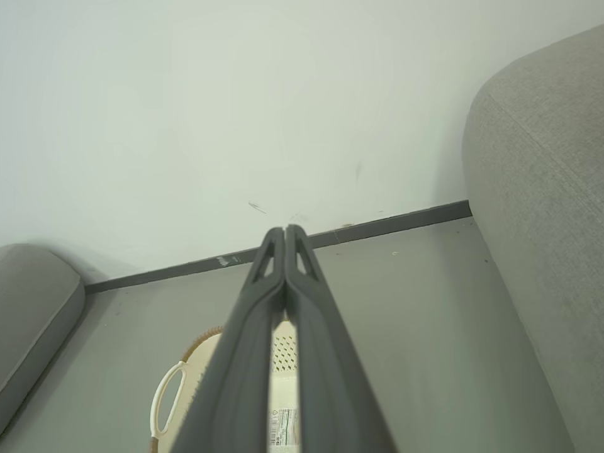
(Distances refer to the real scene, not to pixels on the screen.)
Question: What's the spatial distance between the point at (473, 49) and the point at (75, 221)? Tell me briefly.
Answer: Looks like 102.5 cm.

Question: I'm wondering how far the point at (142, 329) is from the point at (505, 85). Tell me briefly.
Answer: Looks like 94.8 cm.

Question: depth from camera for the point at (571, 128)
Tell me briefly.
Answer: Roughly 27.5 cm from the viewpoint.

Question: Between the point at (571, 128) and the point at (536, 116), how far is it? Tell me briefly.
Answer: 4.5 cm or so.

